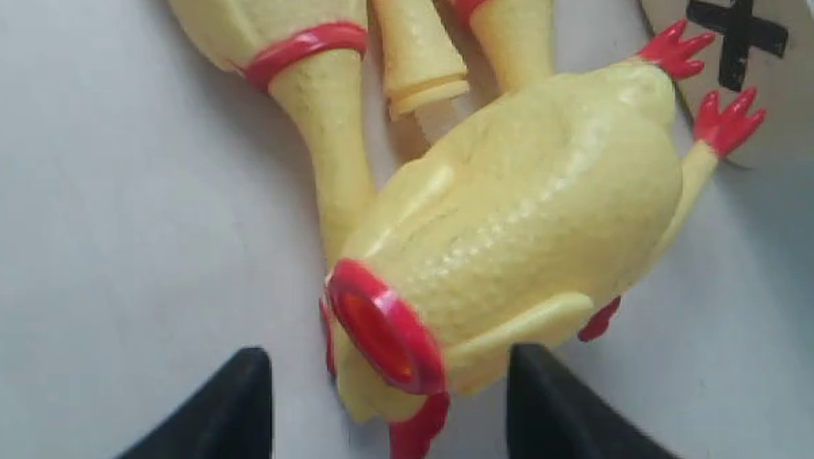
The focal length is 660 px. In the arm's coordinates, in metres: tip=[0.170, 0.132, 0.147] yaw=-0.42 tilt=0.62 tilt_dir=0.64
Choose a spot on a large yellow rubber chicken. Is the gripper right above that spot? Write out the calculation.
Large yellow rubber chicken: at (503, 240)
Going straight down, the gripper lands at: (248, 360)
Error right in the image ≈ 0.054 m
Error up in the image ≈ 0.037 m
Image right, in the arm's axes = (cos(yaw), sin(yaw)) = (cos(-0.42), sin(-0.42)) = (0.913, -0.408)
Image up, in the arm's axes = (-sin(yaw), cos(yaw)) = (0.408, 0.913)
Move = error right × image right + error up × image up = 0.054 × (0.913, -0.408) + 0.037 × (0.408, 0.913) = (0.064, 0.012) m
Goal = tip + move = (0.170, 0.132) + (0.064, 0.012) = (0.234, 0.144) m
Distance to move = √(0.064² + 0.012²) = 0.065 m
Lined up (within 0.02 m)? 0.065 ≥ 0.02, so no
